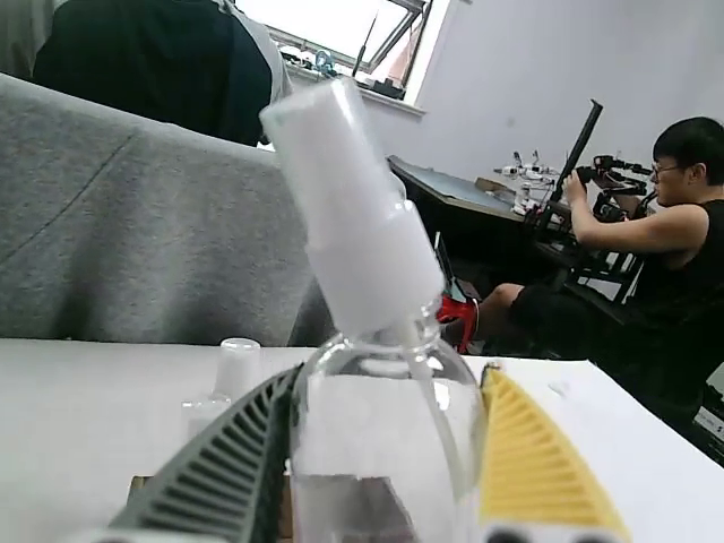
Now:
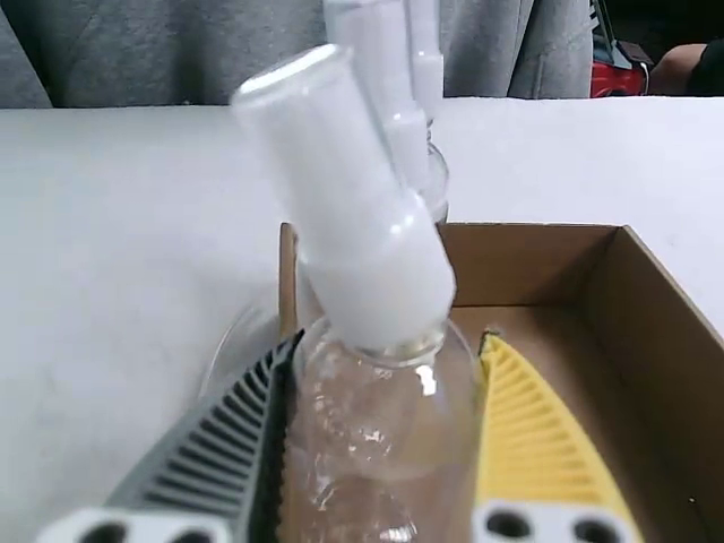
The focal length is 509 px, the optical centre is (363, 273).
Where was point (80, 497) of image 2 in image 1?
out of view
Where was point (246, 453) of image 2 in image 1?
on the gripper
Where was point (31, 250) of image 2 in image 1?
out of view
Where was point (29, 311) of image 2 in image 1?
out of view
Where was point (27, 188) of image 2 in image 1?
out of view
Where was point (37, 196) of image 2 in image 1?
out of view
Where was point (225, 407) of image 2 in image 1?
on the gripper
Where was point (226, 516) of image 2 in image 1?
on the gripper
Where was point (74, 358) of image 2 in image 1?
out of view
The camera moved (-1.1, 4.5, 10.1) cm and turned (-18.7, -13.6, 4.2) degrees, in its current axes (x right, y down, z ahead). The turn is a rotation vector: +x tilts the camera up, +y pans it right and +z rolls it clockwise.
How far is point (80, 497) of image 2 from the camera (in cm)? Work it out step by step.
Same point in image 1: out of view, so can't triangulate
Depth ≈ 18.6 cm
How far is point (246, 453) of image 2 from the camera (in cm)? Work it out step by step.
Same point in image 1: it moves with the camera, so can't triangulate
Depth ≈ 9.4 cm
